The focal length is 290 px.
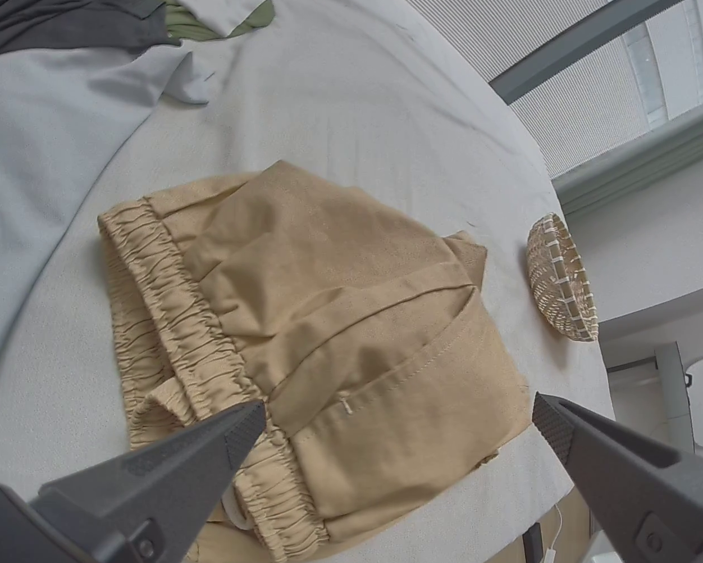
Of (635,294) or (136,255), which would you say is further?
(635,294)

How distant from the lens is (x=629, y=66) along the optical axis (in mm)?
748

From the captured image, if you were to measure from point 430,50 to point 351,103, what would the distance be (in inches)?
21.09

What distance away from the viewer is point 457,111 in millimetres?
558

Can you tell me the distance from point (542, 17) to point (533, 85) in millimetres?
320

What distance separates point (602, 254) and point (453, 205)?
1755 mm

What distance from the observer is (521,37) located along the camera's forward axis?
88.9cm

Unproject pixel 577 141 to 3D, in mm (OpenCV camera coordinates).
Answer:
(1253, -776, 1214)

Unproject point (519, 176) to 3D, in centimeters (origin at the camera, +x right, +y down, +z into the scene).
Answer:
(48.4, -30.4, 72.1)

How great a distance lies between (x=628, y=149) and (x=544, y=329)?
60.86 inches

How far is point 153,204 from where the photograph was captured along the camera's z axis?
0.507ft

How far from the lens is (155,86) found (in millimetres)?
168

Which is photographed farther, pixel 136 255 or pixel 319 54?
pixel 319 54

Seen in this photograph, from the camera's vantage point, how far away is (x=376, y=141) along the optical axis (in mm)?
332

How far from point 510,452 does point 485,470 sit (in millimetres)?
64

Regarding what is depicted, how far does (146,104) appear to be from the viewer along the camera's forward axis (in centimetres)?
17.0

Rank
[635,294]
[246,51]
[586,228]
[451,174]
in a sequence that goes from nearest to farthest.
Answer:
[246,51], [451,174], [635,294], [586,228]

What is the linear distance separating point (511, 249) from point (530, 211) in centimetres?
28.7

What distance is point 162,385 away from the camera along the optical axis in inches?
5.00

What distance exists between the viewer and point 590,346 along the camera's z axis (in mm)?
669

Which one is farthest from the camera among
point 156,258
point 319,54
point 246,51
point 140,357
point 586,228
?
point 586,228

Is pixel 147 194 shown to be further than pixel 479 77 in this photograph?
No

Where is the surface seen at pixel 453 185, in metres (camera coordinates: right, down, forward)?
(0.158, -0.151, 0.419)
